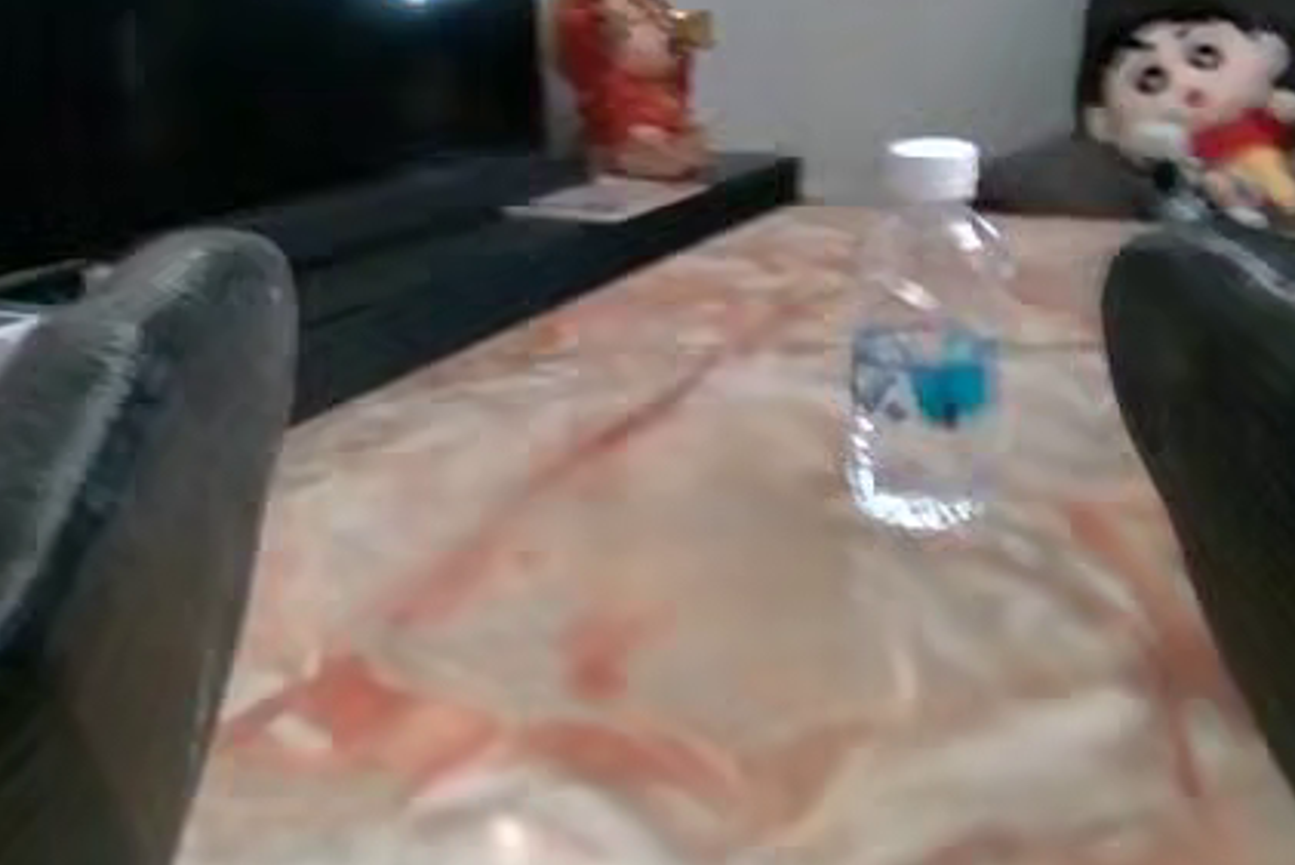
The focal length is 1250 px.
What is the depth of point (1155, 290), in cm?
9.1
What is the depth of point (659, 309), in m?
0.75
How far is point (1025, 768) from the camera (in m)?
0.31
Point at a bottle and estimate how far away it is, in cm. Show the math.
Location: (936, 260)
Edges: (920, 531), (933, 140)
Size in pixels = √((933 − 920)² + (531 − 140)²) = 391 px
Physical size ≈ 13.8 cm
Depth = focal length × physical size ÷ size in pixels = 1250 × 13.8 ÷ 391 = 44.1 cm
